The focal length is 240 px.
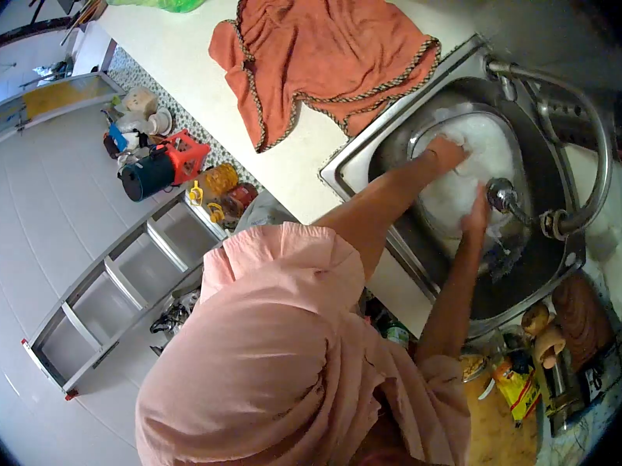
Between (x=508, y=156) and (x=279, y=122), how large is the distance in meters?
0.474

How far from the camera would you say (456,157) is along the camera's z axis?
417mm

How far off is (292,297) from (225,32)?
0.437 metres

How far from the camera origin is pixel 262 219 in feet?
1.900

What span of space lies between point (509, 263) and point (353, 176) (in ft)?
1.683

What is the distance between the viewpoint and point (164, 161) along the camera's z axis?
108.2 cm

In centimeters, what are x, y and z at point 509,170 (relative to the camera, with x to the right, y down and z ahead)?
(42.7, -12.8, 36.6)

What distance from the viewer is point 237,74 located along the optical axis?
0.322 m

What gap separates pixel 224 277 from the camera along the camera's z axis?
17.6 cm

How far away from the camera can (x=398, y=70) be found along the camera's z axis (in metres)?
0.272

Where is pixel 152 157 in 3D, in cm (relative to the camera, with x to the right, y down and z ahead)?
(-83.3, -39.5, 101.6)

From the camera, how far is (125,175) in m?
0.965

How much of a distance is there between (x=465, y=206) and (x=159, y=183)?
1.321m

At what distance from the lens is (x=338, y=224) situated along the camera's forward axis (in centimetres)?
24.9

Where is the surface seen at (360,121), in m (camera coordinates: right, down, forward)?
(0.076, -0.168, 0.328)

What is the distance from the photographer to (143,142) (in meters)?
1.198

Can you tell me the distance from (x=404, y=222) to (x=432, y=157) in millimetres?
176
